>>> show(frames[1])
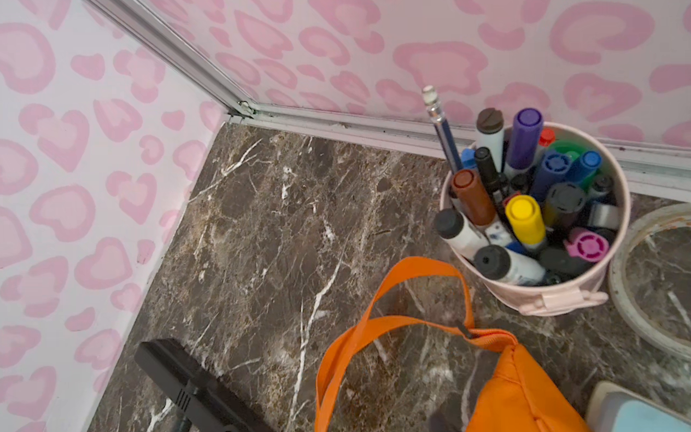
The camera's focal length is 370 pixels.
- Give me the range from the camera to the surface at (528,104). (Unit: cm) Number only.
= 31
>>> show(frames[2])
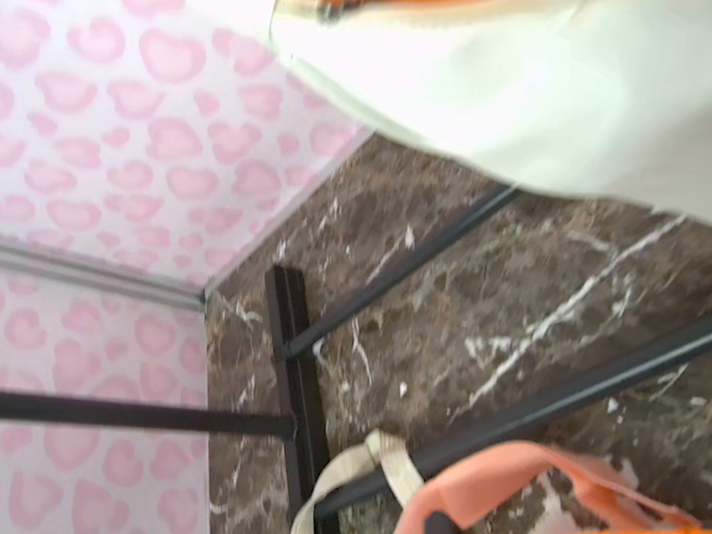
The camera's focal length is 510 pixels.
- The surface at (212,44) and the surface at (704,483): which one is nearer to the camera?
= surface at (704,483)
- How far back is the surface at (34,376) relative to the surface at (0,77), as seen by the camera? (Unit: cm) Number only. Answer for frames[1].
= 8
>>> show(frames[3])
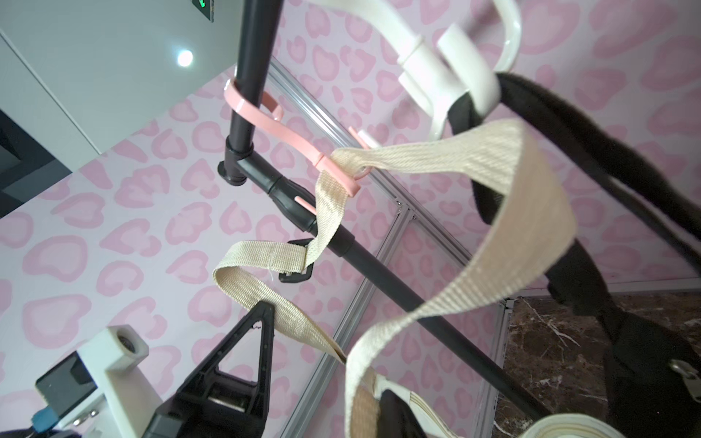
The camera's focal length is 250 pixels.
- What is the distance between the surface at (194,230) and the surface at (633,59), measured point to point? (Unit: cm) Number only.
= 76
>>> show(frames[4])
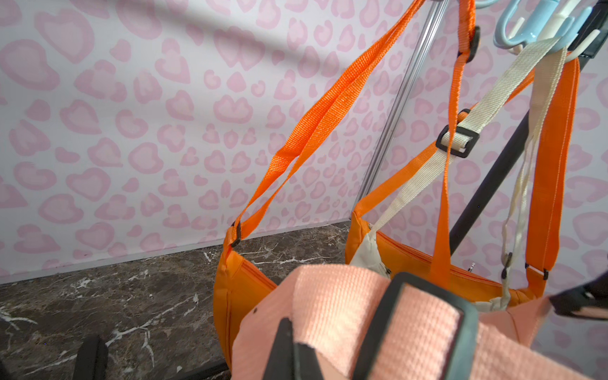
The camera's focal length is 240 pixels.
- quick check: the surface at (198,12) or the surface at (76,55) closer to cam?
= surface at (76,55)
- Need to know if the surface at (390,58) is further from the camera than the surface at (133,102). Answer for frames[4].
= yes
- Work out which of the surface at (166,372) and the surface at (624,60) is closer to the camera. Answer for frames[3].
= surface at (624,60)
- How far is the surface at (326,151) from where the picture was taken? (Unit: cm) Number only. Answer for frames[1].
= 45
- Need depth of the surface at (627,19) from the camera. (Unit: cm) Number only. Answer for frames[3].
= 30
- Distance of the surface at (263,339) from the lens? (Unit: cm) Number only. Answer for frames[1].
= 41
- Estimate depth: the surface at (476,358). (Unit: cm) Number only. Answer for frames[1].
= 30
